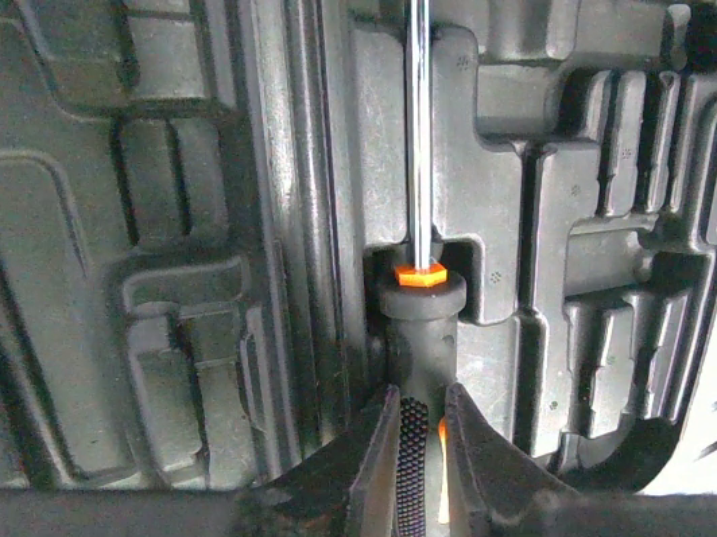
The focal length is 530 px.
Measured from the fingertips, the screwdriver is 0.033 m away.
